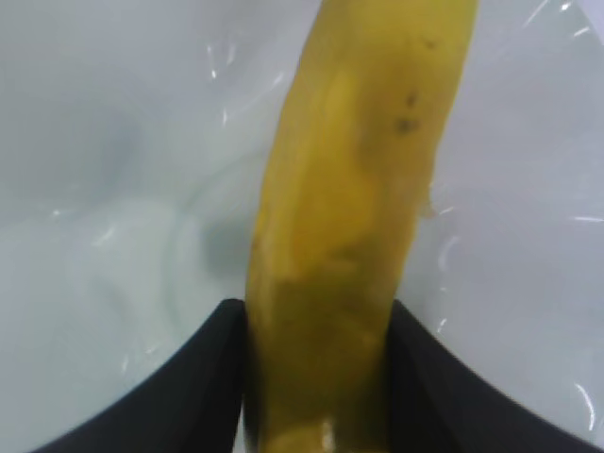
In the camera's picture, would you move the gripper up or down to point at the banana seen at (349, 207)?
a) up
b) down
a)
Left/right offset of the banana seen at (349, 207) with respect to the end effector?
0.7cm right
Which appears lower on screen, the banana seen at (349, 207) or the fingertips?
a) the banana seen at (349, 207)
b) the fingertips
b)
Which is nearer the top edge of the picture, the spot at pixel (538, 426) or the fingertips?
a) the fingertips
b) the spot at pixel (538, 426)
a)
